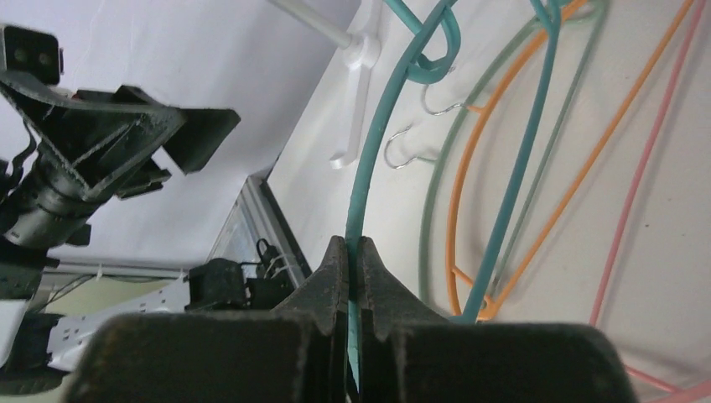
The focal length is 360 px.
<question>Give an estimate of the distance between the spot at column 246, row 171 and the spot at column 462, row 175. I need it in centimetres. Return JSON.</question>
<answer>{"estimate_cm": 54.5}</answer>
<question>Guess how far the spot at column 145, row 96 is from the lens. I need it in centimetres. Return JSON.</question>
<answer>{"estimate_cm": 33.3}</answer>
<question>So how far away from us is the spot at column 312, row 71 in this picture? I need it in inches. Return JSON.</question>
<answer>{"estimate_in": 28.4}</answer>
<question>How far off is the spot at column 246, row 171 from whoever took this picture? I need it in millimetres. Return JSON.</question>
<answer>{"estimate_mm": 793}</answer>
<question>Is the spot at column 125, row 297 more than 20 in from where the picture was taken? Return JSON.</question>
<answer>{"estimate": true}</answer>
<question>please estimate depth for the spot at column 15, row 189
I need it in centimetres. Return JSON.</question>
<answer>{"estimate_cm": 29.1}</answer>
